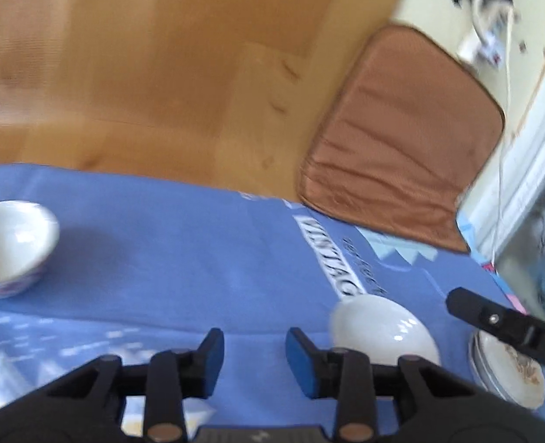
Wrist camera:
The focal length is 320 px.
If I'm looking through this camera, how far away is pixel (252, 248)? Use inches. 12.4in
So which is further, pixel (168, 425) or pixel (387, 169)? pixel (387, 169)
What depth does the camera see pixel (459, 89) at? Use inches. 17.1in
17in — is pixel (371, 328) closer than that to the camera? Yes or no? yes
